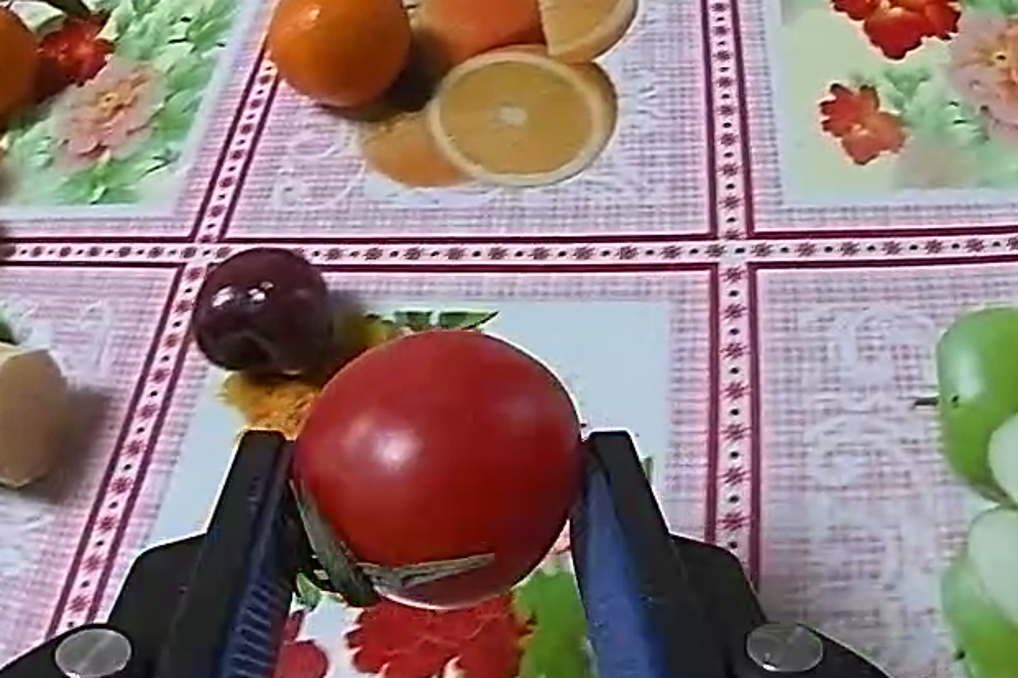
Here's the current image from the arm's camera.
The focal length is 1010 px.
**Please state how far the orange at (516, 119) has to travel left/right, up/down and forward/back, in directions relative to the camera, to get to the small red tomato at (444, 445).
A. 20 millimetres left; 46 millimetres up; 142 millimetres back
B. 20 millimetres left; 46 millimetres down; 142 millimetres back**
B. 20 millimetres left; 46 millimetres down; 142 millimetres back

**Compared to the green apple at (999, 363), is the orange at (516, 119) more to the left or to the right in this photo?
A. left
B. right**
A. left

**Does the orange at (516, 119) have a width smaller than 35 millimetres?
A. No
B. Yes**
A. No

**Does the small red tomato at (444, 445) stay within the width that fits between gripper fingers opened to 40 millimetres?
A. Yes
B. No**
A. Yes

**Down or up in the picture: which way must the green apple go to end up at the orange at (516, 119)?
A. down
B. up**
B. up

